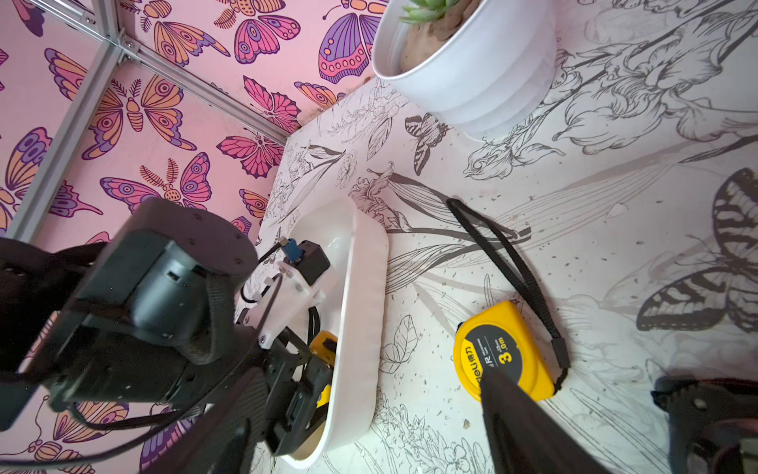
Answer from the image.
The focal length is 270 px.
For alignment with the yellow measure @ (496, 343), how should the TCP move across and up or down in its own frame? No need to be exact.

Right: 8 cm, down: 5 cm.

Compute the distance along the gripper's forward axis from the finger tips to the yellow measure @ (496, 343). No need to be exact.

About 7 cm.

